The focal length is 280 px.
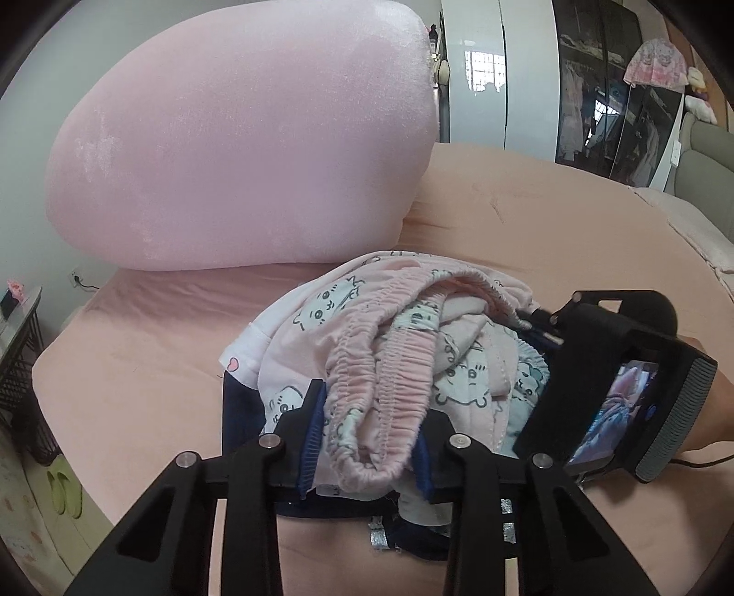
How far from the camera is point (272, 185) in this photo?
221 mm

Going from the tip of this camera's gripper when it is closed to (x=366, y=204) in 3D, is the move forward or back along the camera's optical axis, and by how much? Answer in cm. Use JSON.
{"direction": "forward", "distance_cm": 11.5}

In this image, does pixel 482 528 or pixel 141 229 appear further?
pixel 141 229

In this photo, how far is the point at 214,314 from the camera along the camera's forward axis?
29.2 centimetres

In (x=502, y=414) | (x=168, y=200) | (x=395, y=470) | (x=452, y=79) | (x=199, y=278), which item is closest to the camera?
(x=395, y=470)

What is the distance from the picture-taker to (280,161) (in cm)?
20.5

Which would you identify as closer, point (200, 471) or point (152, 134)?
point (200, 471)

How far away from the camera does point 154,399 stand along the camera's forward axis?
0.21 metres

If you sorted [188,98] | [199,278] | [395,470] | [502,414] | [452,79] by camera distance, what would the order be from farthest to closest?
[452,79]
[199,278]
[188,98]
[502,414]
[395,470]

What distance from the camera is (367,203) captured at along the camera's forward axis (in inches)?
9.65

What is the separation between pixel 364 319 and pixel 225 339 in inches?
8.00

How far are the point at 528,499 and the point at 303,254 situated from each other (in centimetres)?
28.5

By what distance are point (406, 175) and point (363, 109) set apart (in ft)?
0.24

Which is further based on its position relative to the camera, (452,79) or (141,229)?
(452,79)

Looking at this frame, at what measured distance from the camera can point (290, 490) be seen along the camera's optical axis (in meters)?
0.06

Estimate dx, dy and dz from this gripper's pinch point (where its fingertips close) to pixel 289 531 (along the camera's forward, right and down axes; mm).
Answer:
(4, -47, 104)

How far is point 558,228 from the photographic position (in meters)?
0.40

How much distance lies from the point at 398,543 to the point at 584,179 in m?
1.12

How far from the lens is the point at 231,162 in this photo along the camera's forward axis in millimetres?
199

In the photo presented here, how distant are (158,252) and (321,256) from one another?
20.1 centimetres

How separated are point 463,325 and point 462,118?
1773 mm

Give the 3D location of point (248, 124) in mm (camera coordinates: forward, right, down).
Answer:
(179, -94, -151)

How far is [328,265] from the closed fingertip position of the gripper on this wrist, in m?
0.23

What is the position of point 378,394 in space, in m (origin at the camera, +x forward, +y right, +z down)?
(0.101, 0.005, 0.030)

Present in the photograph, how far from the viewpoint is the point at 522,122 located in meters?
1.30

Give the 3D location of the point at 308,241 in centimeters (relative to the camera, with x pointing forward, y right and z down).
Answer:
(27.4, -5.6, -7.0)

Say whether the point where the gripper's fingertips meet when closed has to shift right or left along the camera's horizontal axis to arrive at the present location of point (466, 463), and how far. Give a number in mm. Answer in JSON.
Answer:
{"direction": "right", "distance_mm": 28}
